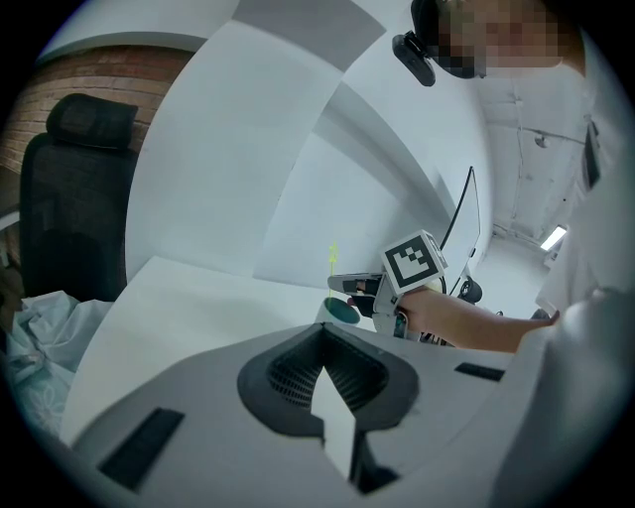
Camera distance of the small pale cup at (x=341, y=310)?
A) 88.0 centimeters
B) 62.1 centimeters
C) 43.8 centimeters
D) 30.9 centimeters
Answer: D
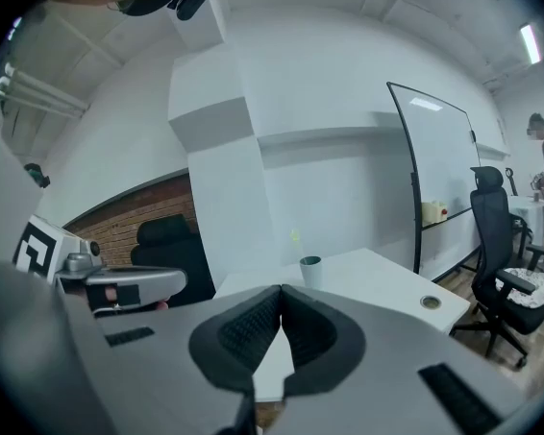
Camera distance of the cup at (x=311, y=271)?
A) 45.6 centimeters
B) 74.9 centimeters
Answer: A
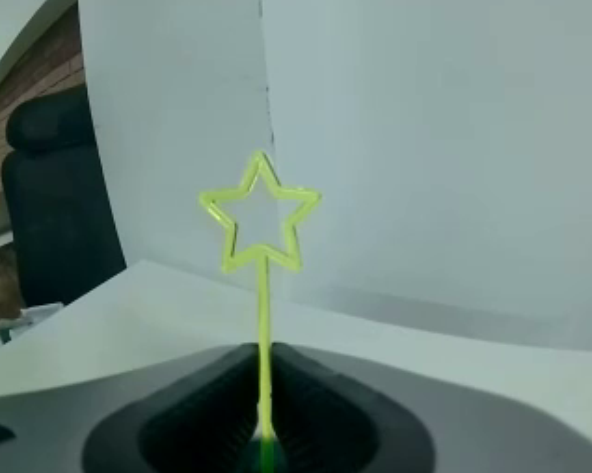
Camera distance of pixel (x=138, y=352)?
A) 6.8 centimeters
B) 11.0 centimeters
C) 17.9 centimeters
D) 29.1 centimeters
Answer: D
